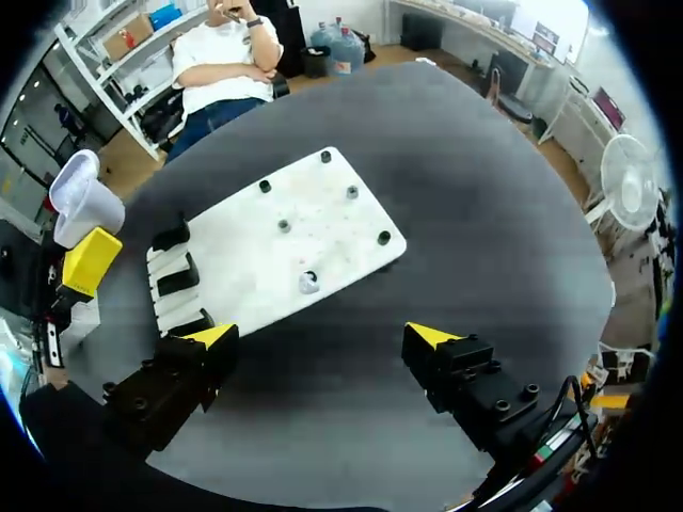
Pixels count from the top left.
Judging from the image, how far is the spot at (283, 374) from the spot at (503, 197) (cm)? 33.7 centimetres
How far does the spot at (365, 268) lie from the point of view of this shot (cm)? 21.2 centimetres
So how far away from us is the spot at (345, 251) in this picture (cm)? 22.0 centimetres
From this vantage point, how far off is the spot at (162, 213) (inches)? 10.7 inches
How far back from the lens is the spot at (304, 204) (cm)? 24.2 centimetres
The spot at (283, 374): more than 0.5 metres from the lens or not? no
